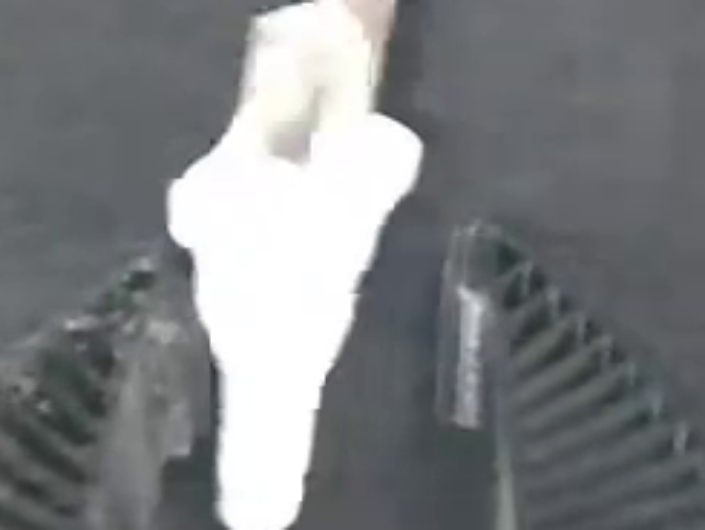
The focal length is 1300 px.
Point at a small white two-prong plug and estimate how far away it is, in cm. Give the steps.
Position in the image: (286, 197)
Edges: (168, 200), (366, 270)
Apparent span = √((366 − 168)² + (270 − 200)²) = 210 px
True span ≈ 1.8 cm
Distance from the camera = focal length × true span / apparent span = 1300 × 1.8 / 210 = 11.1 cm
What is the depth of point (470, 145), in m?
0.120
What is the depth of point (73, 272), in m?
0.115
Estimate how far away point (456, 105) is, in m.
0.118
